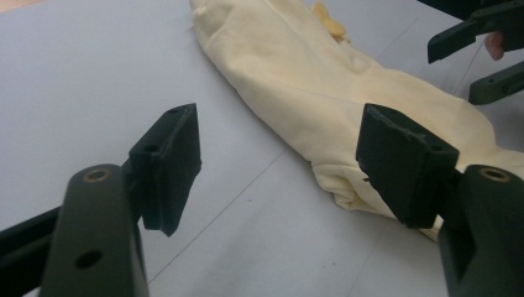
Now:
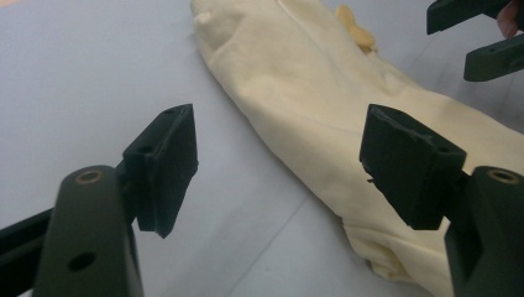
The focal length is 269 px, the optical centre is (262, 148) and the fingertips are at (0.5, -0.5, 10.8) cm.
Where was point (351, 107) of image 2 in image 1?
[323, 79]
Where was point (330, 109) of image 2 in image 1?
[303, 79]
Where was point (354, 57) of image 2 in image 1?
[326, 43]
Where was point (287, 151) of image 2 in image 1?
[266, 111]
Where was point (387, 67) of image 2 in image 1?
[356, 53]
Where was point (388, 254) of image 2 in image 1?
[345, 183]
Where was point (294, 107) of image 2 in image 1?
[273, 76]
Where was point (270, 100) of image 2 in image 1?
[254, 72]
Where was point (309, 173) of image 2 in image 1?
[284, 127]
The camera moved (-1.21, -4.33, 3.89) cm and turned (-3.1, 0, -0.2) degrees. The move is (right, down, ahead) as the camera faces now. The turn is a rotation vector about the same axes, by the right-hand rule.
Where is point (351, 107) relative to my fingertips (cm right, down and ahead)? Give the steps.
Match in image 1: (323, 79)
Lens distortion: small
Without the rotation = (323, 79) rotated by (3.1, 0, 0.2) degrees = (324, 63)
Parallax in y = 63 − 107 = -44 px
Pixels from centre = 63 − 148 = -85 px
Depth = (focal length × move down − pixels from centre × move ahead) ÷ parallax = (269 × (-4.33) − (-85) × 3.89) ÷ (-44) = (-1164.77 − (-330.65)) ÷ (-44) = -834.12 ÷ (-44) = 19.0 cm
Right of the camera = (x − centre x) × depth ÷ focal length = (351 − 262) × 19.0 ÷ 269 = 6.3 cm
Down from the camera = (y − centre y) × depth ÷ focal length = (107 − 148) × 19.0 ÷ 269 = -2.9 cm
Offset = (right, down, depth) − fingertips = (6.3, -2.9, 19.0) − (0.5, -0.5, 10.8) = (5.8, -2.4, 8.2) cm
Is that point where the fingertips would close? no
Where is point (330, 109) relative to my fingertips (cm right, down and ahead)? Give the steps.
Match in image 1: (303, 79)
Lens distortion: small
Without the rotation = (303, 79) rotated by (3.1, 0, 0.2) degrees = (304, 63)
Parallax in y = 63 − 109 = -46 px
Pixels from centre = 63 − 148 = -85 px
Depth = (focal length × move down − pixels from centre × move ahead) ÷ parallax = (269 × (-4.33) − (-85) × 3.89) ÷ (-46) = (-1164.77 − (-330.65)) ÷ (-46) = -834.12 ÷ (-46) = 18.1 cm
Right of the camera = (x − centre x) × depth ÷ focal length = (330 − 262) × 18.1 ÷ 269 = 4.6 cm
Down from the camera = (y − centre y) × depth ÷ focal length = (109 − 148) × 18.1 ÷ 269 = -2.6 cm
Offset = (right, down, depth) − fingertips = (4.6, -2.6, 18.1) − (0.5, -0.5, 10.8) = (4.1, -2.1, 7.3) cm
Is that point where the fingertips would close? no
